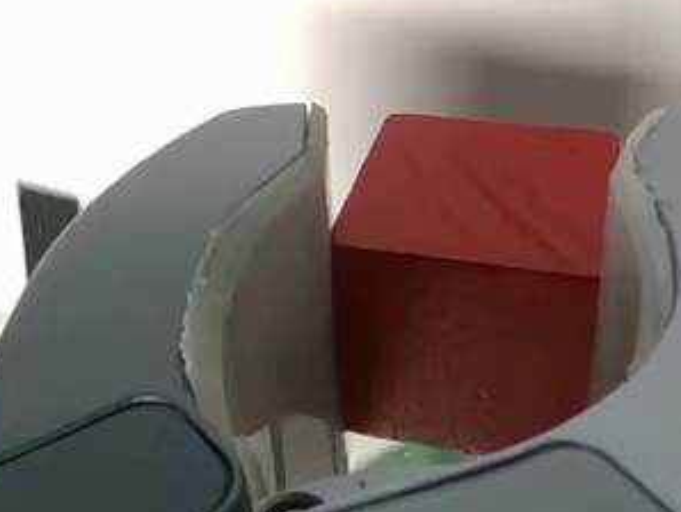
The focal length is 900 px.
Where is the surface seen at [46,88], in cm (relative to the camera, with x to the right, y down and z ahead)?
(-8.2, -4.7, 24.5)

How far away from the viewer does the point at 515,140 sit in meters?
0.135

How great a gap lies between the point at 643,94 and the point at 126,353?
16.9 centimetres

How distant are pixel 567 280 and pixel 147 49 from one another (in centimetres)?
15.5

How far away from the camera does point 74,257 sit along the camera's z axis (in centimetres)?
9.1

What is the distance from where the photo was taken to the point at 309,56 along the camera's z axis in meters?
0.224

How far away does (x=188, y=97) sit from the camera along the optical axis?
238mm

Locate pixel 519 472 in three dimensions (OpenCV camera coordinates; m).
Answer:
(0.012, 0.015, 0.062)

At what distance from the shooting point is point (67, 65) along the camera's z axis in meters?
0.239

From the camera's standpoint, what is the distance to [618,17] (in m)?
0.203

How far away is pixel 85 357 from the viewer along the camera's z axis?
8.0 centimetres

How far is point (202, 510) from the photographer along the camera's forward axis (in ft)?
0.219

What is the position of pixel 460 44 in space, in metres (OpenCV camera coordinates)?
(0.029, -0.051, 0.215)

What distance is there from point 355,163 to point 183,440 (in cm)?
17.5

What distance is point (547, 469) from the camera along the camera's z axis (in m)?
0.062
